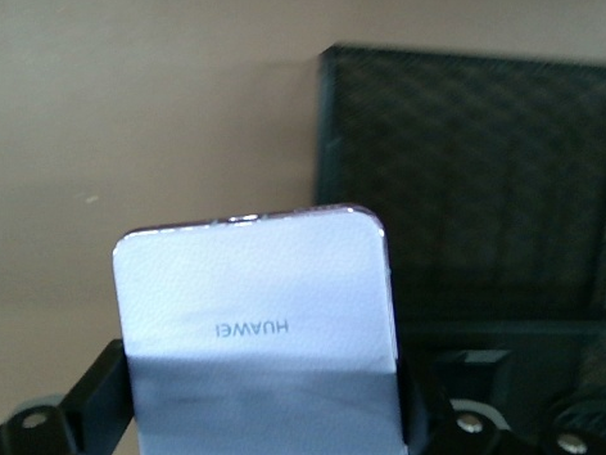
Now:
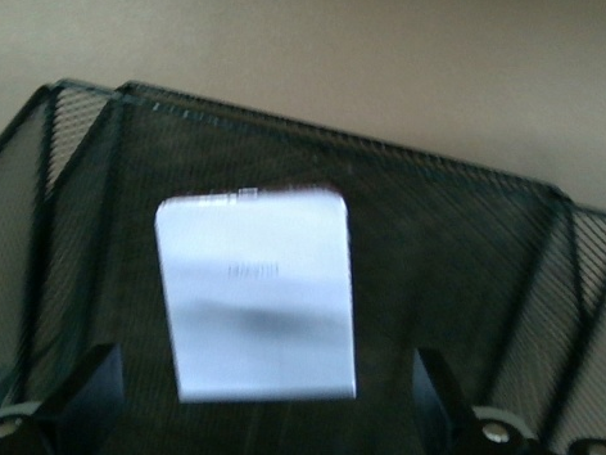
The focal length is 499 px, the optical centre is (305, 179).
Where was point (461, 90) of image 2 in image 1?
[556, 17]
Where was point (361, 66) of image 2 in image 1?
[486, 11]
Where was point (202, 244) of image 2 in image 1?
moved
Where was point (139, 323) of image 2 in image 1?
hidden
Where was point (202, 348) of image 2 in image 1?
moved
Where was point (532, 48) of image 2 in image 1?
out of view
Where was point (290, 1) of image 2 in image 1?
out of view
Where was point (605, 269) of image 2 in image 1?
out of view
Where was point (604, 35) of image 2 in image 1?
out of view
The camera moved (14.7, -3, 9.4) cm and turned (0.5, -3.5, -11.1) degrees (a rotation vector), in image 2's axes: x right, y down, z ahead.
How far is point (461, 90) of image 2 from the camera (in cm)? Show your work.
Match in image 1: (556, 17)
Lens distortion: small
Without the rotation = (556, 17) rotated by (-0.5, 3.5, 11.1) degrees = (622, 72)
Shift in x = 622 - 461 = 161 px
Pixels from centre = 622 - 305 = 317 px
Depth = (focal length × move right - pixels from centre × move ahead) / shift = (499 × 14.7 - 317 × 9.4) / 161 = (7335.3 - 2979.8) / 161 = 4355.5 / 161 = 27.1 cm
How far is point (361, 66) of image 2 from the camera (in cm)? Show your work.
Match in image 1: (486, 11)
Lens distortion: small
Without the rotation = (486, 11) rotated by (-0.5, 3.5, 11.1) degrees = (550, 53)
Shift in x = 550 - 361 = 189 px
Pixels from centre = 550 - 305 = 245 px
Depth = (focal length × move right - pixels from centre × move ahead) / shift = (499 × 14.7 - 245 × 9.4) / 189 = (7335.3 - 2303) / 189 = 5032.3 / 189 = 26.6 cm
